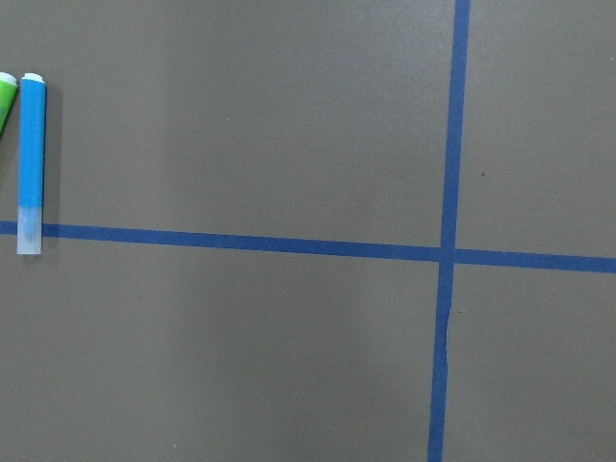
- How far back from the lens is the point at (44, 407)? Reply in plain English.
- The image puts the point at (44, 407) at a depth of 338 mm.
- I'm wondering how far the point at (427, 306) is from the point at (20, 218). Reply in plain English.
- Measured point to point, the point at (20, 218) and the point at (427, 306) are 305 mm apart.
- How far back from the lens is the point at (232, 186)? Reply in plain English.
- The distance from the camera to the point at (232, 186) is 326 mm.
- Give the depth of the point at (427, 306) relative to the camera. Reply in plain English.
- Judging by eye, the point at (427, 306) is 312 mm from the camera.
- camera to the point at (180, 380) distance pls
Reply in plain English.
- In this image, the depth of the point at (180, 380) is roughly 328 mm.
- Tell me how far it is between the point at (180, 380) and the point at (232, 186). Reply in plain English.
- The estimated distance from the point at (232, 186) to the point at (180, 380) is 149 mm.
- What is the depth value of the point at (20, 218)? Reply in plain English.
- Along the camera's viewing axis, the point at (20, 218) is 329 mm out.
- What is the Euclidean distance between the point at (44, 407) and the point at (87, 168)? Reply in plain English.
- The vector from the point at (44, 407) to the point at (87, 168) has a length of 186 mm.
